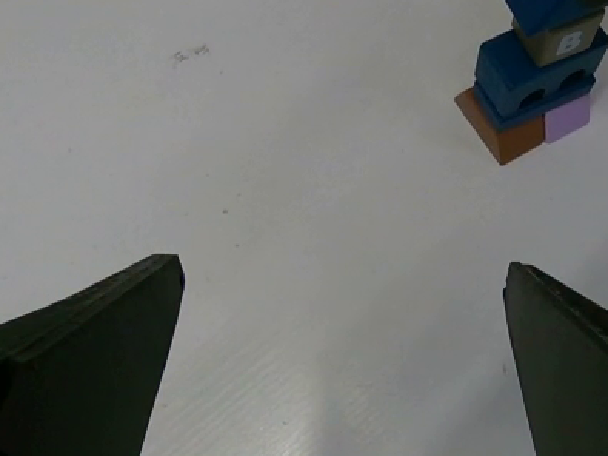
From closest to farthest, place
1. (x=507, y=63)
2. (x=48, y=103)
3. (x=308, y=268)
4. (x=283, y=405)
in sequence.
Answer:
(x=507, y=63), (x=283, y=405), (x=308, y=268), (x=48, y=103)

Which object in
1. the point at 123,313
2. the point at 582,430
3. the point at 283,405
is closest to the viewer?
the point at 582,430

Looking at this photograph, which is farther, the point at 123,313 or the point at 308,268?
the point at 308,268

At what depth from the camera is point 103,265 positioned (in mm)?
360

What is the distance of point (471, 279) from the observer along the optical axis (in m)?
0.32

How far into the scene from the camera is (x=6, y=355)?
0.294 ft

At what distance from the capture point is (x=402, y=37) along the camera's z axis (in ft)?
1.25

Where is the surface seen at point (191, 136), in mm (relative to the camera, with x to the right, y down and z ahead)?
(-69, -57, 380)

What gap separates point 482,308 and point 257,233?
13.2 centimetres

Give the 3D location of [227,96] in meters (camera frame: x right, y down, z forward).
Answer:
(-0.048, -0.083, 0.385)

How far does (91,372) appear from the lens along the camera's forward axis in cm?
10.9

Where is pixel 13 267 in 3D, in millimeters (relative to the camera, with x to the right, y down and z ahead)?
(-168, 23, 369)

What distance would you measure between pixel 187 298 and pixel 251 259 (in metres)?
0.04

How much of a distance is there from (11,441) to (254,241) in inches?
10.50

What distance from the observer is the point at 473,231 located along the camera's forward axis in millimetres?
332

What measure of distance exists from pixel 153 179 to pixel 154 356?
248 millimetres

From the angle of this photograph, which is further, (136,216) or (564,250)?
(136,216)

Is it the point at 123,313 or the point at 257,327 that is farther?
the point at 257,327

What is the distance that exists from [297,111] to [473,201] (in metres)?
0.12

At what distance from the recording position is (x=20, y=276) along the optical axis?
36.6 centimetres

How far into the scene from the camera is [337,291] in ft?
1.09

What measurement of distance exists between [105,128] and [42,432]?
0.32m

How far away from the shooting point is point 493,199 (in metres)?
0.34
